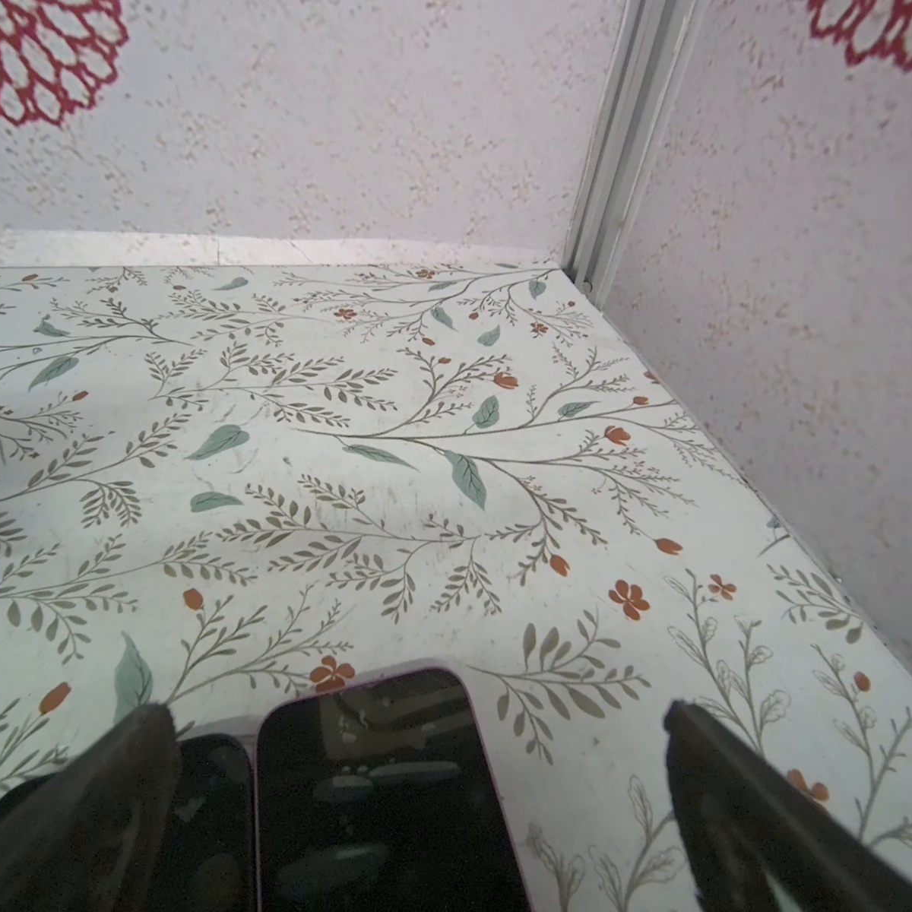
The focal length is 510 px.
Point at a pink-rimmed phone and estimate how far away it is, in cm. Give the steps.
Pixel: (377, 789)
Edge pixels: (256, 791), (495, 789)
Span in the image = √((495 - 256)² + (791 - 789)²) = 239 px
Physical span ≈ 7.2 cm
Distance from the camera = focal length · physical span / span in the image = 510 · 7.2 / 239 = 15.4 cm
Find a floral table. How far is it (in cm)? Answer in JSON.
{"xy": [330, 475], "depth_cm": 25.5}
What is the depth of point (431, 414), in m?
0.297
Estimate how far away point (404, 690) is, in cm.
17.6
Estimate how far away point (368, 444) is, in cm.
27.5
